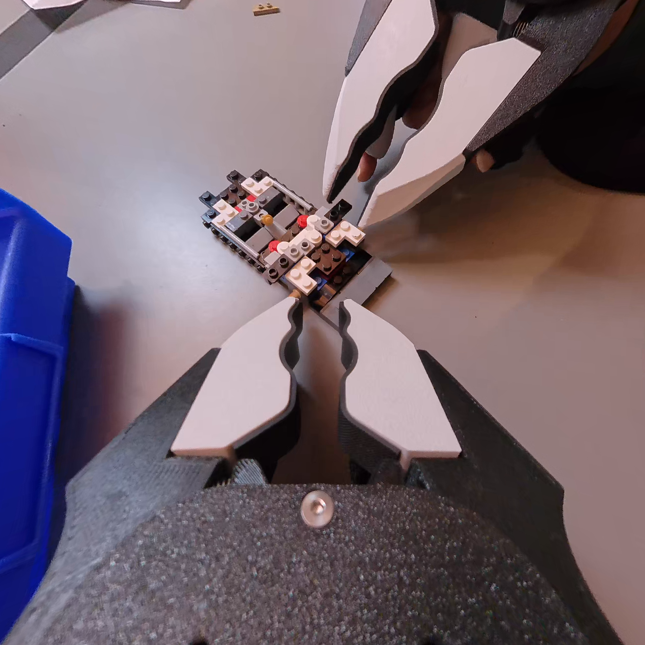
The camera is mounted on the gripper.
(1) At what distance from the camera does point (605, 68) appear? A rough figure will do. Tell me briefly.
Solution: Depth: 17 centimeters.
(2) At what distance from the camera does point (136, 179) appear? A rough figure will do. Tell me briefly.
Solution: Depth: 19 centimeters.
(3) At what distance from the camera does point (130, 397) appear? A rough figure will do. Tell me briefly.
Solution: Depth: 14 centimeters.
